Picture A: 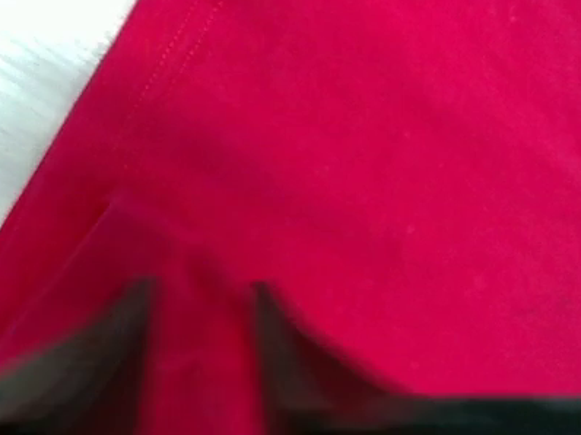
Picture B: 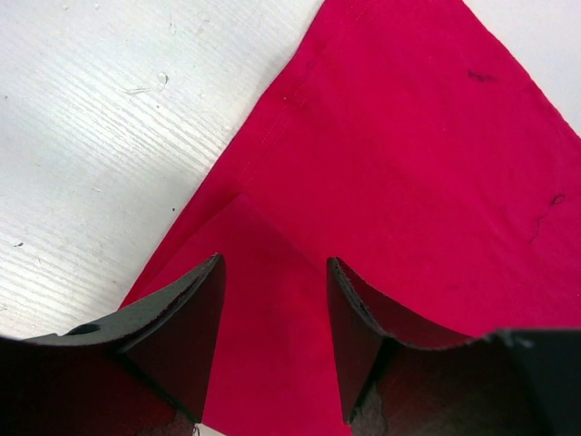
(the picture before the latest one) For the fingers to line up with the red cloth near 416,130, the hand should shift 0.072 metres right.
